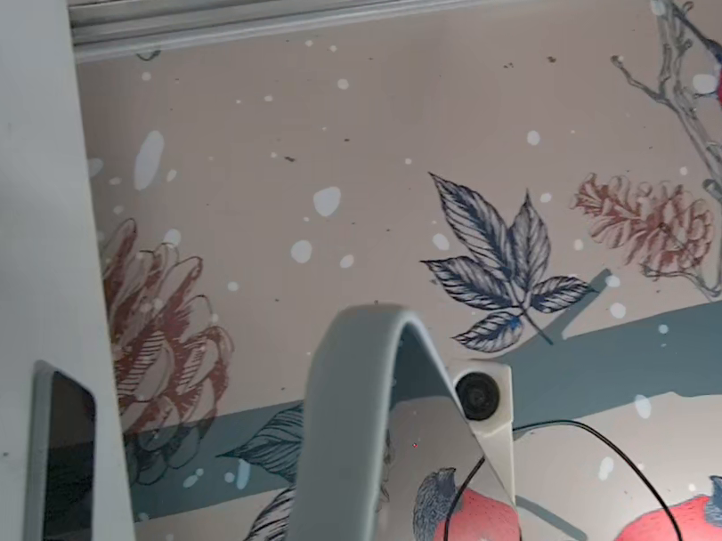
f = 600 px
* **true distance the point at (669,364) to the point at (341,149) (centimeters):** 43.7
* **the point at (656,48) z distance from camera (centimeters):** 71.7
* **spatial distance the point at (656,48) to the point at (580,297) (centimeters):** 31.0
* **measured distance the point at (507,343) to the point at (685,112) (centimeters):** 34.5
* **distance camera to the point at (507,343) (centimeters):** 65.6
